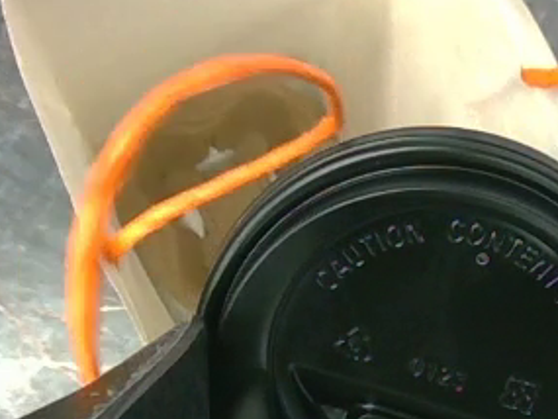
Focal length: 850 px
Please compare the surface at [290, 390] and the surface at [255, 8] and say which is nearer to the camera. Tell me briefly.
Going with the surface at [290, 390].
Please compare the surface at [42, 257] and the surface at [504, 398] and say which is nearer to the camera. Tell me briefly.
Going with the surface at [504, 398].
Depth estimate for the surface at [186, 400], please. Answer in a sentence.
The surface at [186, 400] sits about 0.131 m away.
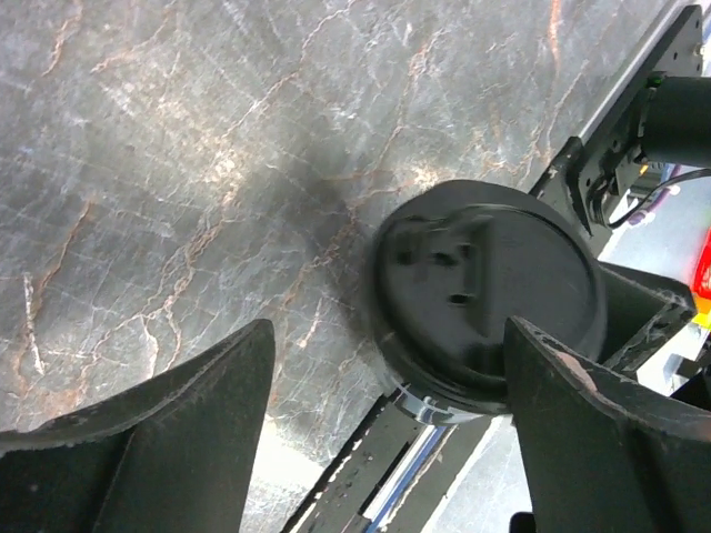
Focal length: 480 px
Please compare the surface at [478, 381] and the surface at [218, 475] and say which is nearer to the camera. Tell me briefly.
Going with the surface at [218, 475].
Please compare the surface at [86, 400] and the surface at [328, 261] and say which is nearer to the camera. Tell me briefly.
Going with the surface at [86, 400].
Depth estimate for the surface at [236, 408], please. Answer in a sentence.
The surface at [236, 408] sits about 0.113 m away.
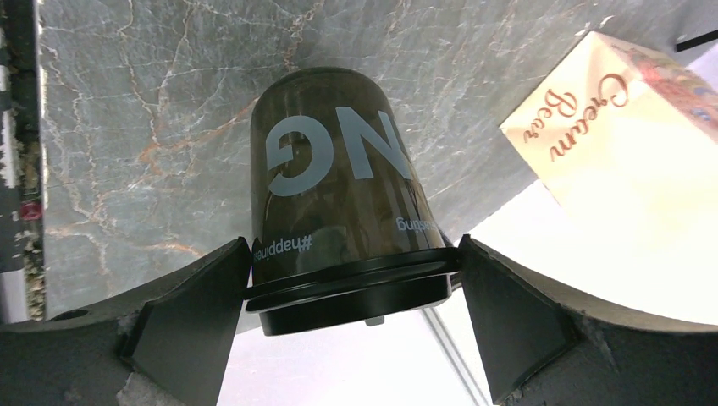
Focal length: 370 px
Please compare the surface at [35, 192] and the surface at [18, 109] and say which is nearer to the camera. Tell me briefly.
Going with the surface at [18, 109].
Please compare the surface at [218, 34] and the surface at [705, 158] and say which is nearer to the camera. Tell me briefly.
Going with the surface at [218, 34].
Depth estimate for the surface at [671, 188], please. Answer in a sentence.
The surface at [671, 188] sits about 0.271 m away.
